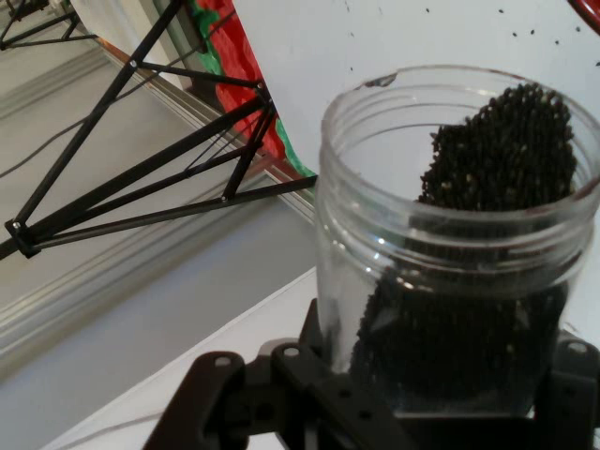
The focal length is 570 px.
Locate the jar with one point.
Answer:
[451, 252]

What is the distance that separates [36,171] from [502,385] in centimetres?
178.7

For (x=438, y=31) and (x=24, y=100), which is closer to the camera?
(x=438, y=31)

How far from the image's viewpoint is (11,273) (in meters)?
1.138

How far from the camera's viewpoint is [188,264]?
1058 millimetres

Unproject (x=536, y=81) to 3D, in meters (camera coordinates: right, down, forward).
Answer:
(0.140, -0.086, 0.340)

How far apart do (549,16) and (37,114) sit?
6.920ft

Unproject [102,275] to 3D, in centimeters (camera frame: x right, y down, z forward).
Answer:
(-35.8, 9.1, 103.3)

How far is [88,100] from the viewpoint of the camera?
6.789 ft

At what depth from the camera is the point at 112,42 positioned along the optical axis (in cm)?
187.8

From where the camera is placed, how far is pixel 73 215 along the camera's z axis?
0.824 meters

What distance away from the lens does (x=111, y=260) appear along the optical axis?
1037 millimetres

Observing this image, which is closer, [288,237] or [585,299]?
[585,299]

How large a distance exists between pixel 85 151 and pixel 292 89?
3.791 feet

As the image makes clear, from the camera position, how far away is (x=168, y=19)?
0.829m

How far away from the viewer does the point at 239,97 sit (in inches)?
44.35

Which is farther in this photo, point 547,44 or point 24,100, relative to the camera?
point 24,100

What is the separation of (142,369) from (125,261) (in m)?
0.241
